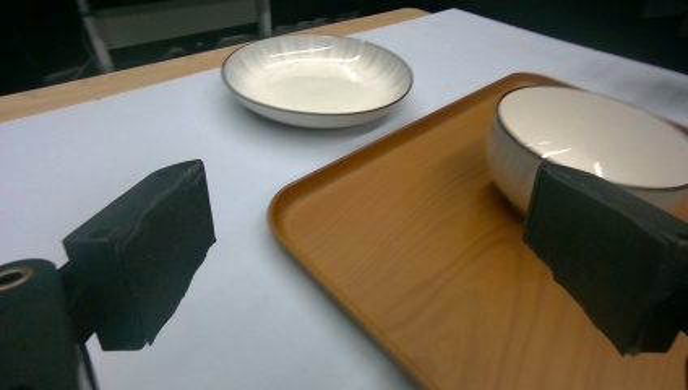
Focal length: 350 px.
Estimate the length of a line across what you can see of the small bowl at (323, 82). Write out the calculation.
True span ~ 17.4 cm
Opposite edges: (226, 81), (411, 81)
Apparent span = 411 - 226 = 185 px
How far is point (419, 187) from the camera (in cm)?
26.3
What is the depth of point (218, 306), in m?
0.183
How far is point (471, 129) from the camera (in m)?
0.331
